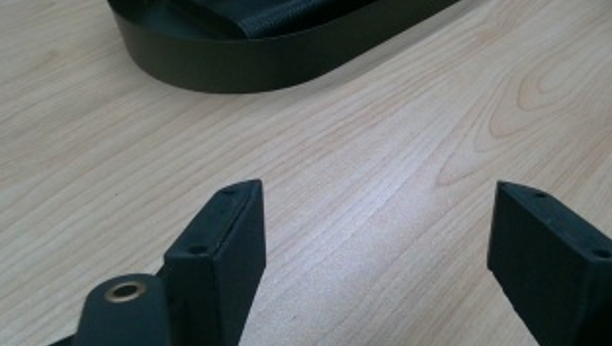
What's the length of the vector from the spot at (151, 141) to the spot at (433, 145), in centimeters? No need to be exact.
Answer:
13 centimeters
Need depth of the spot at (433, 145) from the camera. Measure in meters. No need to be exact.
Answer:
0.20 meters
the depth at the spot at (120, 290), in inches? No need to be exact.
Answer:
3 inches
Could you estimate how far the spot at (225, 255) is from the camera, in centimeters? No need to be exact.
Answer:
7 centimeters
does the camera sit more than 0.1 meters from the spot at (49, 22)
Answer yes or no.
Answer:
Yes
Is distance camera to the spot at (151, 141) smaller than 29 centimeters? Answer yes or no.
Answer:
Yes
